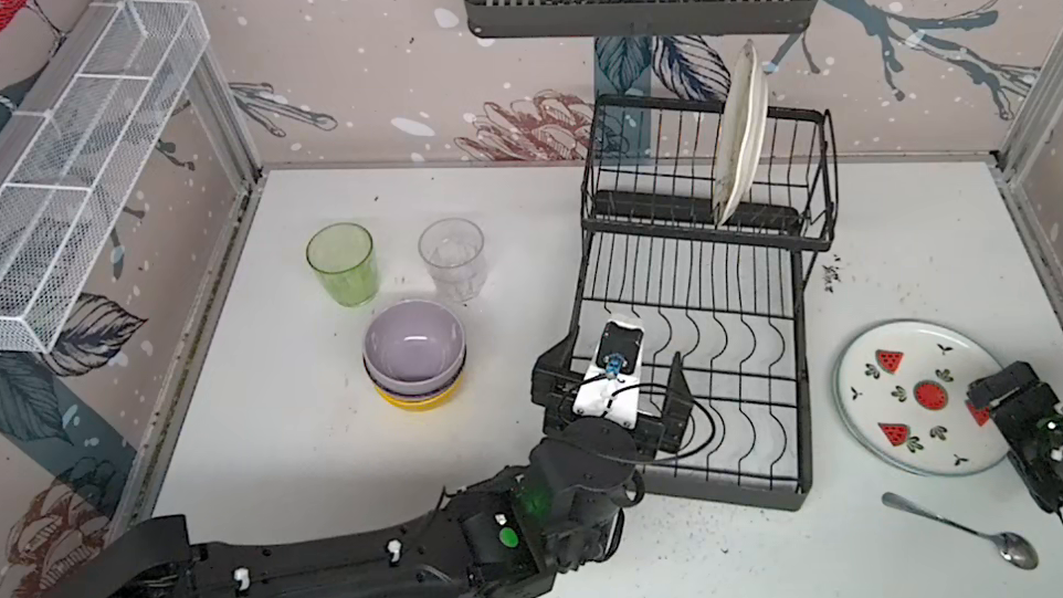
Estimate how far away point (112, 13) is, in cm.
89.7
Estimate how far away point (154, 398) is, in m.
1.031
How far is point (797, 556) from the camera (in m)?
0.858
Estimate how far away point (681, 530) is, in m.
0.878
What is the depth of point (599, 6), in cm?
107.8
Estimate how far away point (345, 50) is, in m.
1.117
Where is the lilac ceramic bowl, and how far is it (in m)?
(417, 348), 0.959 m
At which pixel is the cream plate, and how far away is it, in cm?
(742, 146), 76.7 cm
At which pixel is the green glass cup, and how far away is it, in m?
(341, 254), 1.027 m
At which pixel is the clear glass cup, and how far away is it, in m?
(452, 248), 1.086 m
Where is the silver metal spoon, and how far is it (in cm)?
(1018, 548), 86.7 cm
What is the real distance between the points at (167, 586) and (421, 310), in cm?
48.1
